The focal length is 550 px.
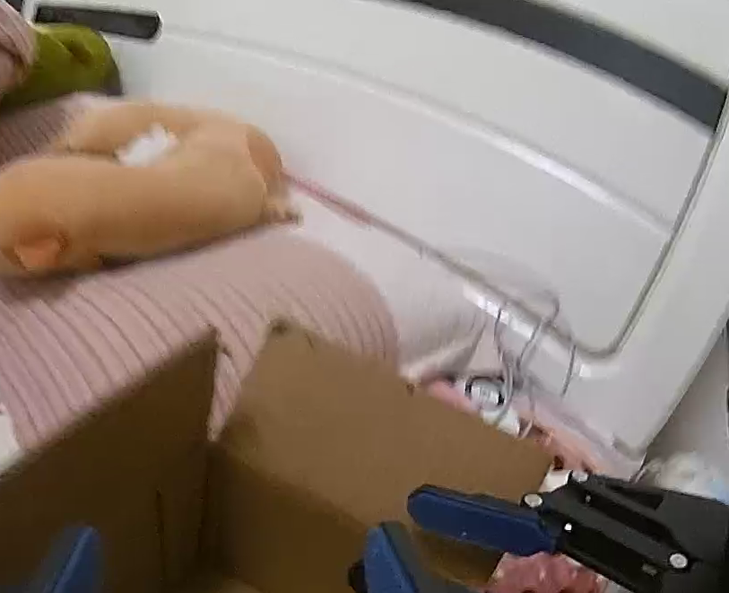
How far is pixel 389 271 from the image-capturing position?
0.495 meters

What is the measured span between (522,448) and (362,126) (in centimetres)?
50.4

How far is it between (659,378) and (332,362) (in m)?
0.412

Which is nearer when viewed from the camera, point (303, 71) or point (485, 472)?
point (485, 472)

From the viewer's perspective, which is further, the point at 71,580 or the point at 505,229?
the point at 505,229

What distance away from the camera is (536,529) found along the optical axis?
7.06 inches

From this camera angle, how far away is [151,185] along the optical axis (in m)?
0.447

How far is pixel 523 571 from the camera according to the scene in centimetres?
38.7

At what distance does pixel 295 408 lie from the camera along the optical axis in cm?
25.1

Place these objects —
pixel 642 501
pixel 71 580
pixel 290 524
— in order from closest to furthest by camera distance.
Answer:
pixel 71 580
pixel 642 501
pixel 290 524

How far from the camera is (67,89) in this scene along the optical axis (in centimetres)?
69.4

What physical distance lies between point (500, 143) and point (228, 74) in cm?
41.3

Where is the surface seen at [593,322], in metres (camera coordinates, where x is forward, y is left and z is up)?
(0.540, -0.240, -0.018)

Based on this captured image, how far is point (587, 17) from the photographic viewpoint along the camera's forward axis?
49.5 cm

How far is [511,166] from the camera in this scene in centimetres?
56.7

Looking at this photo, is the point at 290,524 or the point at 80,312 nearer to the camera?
the point at 290,524

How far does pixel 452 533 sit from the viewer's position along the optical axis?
0.194 m

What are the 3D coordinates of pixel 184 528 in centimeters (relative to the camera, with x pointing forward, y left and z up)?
(26.2, 9.3, -12.3)

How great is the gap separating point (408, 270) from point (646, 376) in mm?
270

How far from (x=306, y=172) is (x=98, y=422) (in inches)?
22.59

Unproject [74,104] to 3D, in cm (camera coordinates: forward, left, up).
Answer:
(67.1, 38.8, 29.0)

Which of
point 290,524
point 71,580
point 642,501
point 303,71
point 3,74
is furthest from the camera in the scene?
point 303,71

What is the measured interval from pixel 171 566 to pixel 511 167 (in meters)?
0.494
